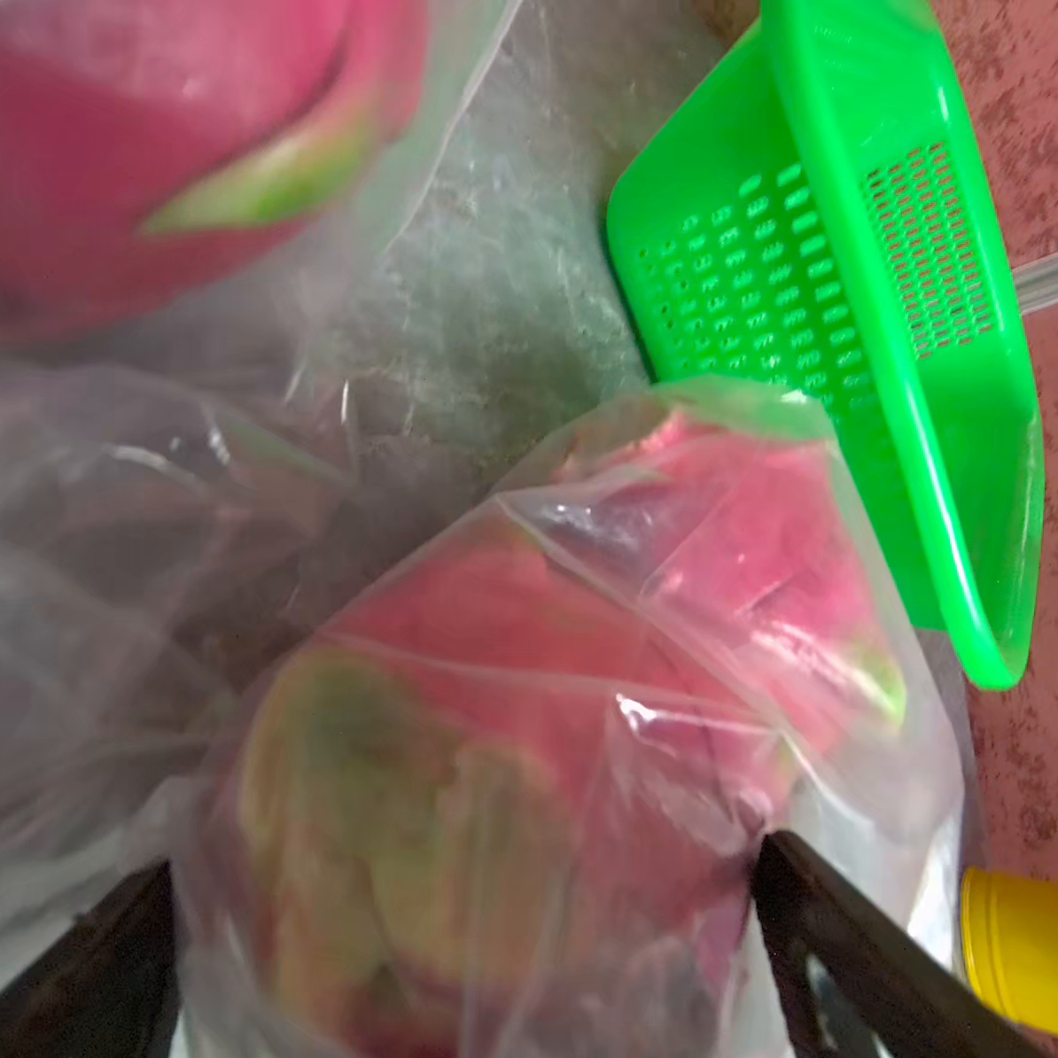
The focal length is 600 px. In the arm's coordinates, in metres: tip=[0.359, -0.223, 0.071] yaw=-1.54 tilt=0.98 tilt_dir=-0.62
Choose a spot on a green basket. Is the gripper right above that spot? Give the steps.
Green basket: at (805, 241)
Where the gripper would land: (308, 812)
Error right in the image ≈ 0.117 m
Error up in the image ≈ 0.154 m
Image right, in the arm's axes = (cos(yaw), sin(yaw)) = (cos(-1.54), sin(-1.54)) = (0.031, -1.000)
Image up, in the arm's axes = (-sin(yaw), cos(yaw)) = (1.000, 0.031)
Move = error right * image right + error up * image up = 0.117 * (0.031, -1.000) + 0.154 * (1.000, 0.031) = (0.158, -0.112) m
New position = tip + move = (0.359, -0.223) + (0.158, -0.112) = (0.517, -0.335) m
Length of the move = sqrt(0.158^2 + (-0.112)^2) = 0.194 m
Lined up (within 0.02 m)? 0.194 >= 0.02, so no
